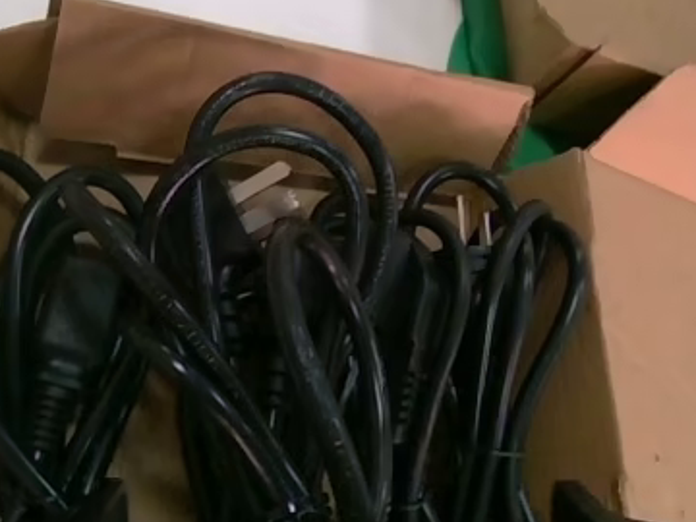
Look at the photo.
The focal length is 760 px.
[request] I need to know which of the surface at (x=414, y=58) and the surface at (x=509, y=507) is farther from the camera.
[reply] surface at (x=414, y=58)
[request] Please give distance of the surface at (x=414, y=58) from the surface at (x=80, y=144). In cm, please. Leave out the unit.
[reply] 15.7
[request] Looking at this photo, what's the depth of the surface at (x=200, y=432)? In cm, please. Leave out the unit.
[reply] 23.4
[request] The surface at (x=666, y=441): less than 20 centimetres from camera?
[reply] nope
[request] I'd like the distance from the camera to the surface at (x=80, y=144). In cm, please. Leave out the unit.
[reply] 25.7
